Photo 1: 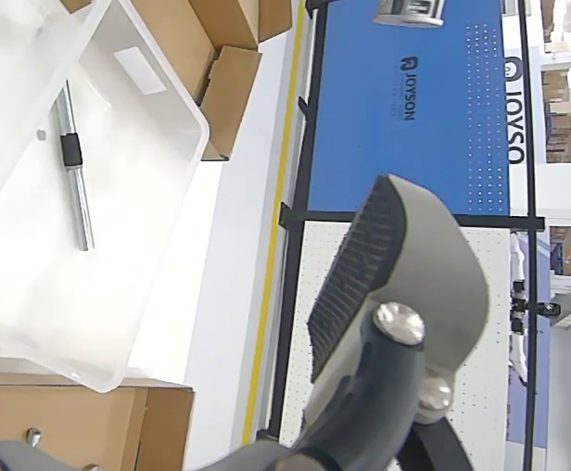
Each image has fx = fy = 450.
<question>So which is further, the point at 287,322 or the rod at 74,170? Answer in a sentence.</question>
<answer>Out of the point at 287,322 and the rod at 74,170, the one further from the camera is the point at 287,322.</answer>
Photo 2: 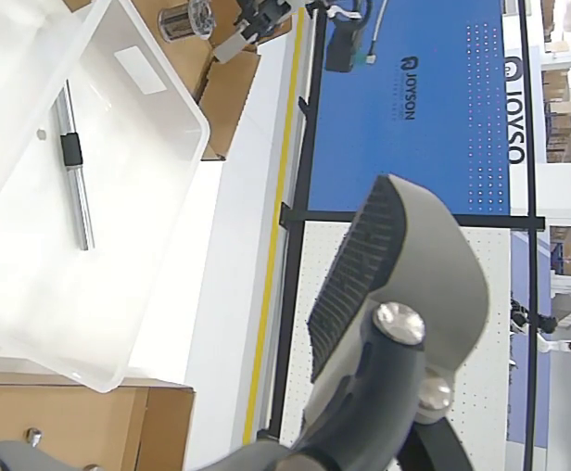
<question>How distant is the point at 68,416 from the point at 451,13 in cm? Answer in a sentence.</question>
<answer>The actual distance between the point at 451,13 and the point at 68,416 is close to 227.9cm.</answer>
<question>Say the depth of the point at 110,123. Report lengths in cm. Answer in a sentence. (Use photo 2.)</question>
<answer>From the lens, the point at 110,123 is about 45.0cm away.</answer>
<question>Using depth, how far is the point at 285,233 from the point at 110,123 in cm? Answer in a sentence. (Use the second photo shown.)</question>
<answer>Going straight from the point at 285,233 to the point at 110,123 covers 181.9cm.</answer>
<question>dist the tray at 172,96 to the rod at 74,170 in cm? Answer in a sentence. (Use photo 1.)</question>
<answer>A straight line from the tray at 172,96 to the rod at 74,170 would be 13.1cm long.</answer>
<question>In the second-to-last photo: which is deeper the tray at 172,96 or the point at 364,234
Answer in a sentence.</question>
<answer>Comparing the tray at 172,96 with the point at 364,234, the object at greater depth is the tray at 172,96.</answer>
